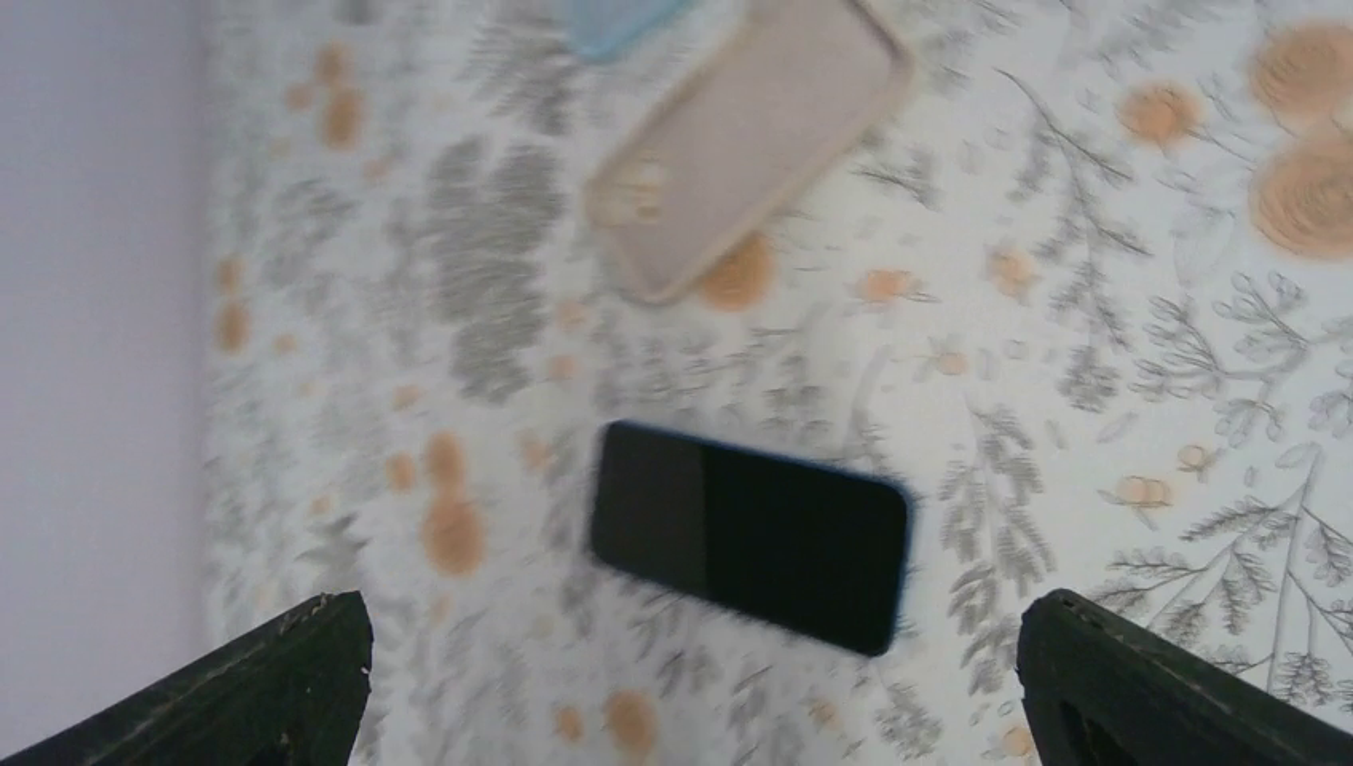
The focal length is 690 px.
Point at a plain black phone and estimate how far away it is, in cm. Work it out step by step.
Pixel: (750, 535)
Edge pixels: (590, 503), (905, 573)
Size in the image = √((905 - 590)² + (573 - 503)²) = 323 px
Real size ≈ 14.7 cm
Distance from the camera = focal length × real size / size in the image = 690 × 14.7 / 323 = 31.4 cm
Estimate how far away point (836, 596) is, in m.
0.28
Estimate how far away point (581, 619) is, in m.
0.34
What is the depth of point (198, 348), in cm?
52.3
